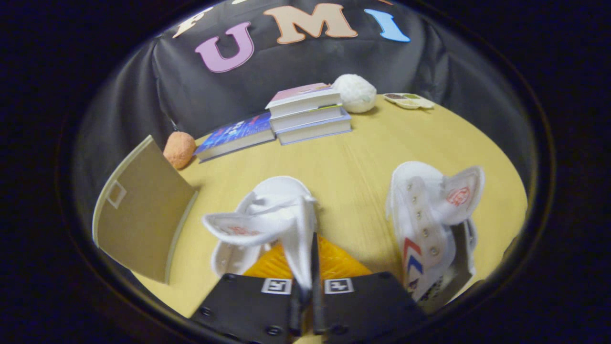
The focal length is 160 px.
Compared with the spot at (332,75), is the spot at (404,135) farther from the camera? (yes/no)
No.

Can you estimate how far the spot at (349,199) is from the spot at (329,186)? (Unit: cm) A rough figure will do. Spell it out.
Four centimetres.

Would the spot at (393,239) be more than 7.4 centimetres from the camera in this shot? (yes/no)
Yes.

